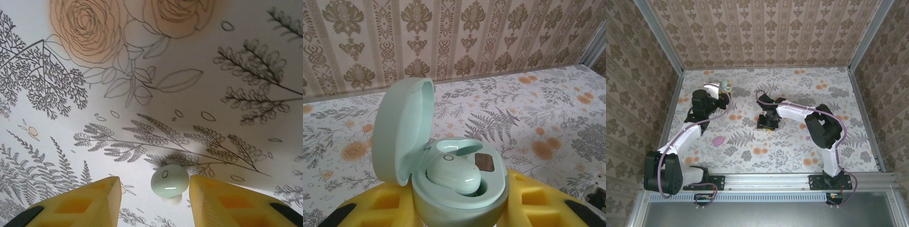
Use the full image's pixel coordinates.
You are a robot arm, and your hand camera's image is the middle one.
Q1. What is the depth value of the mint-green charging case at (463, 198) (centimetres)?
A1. Around 7 centimetres.

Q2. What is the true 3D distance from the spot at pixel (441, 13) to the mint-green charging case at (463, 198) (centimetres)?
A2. Around 44 centimetres.

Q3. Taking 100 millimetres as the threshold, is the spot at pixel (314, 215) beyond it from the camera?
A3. Yes.

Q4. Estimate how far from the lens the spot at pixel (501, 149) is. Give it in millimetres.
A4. Around 374 millimetres.

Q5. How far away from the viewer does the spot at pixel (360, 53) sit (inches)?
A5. Around 16 inches.

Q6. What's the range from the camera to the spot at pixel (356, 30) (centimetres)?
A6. Around 38 centimetres.

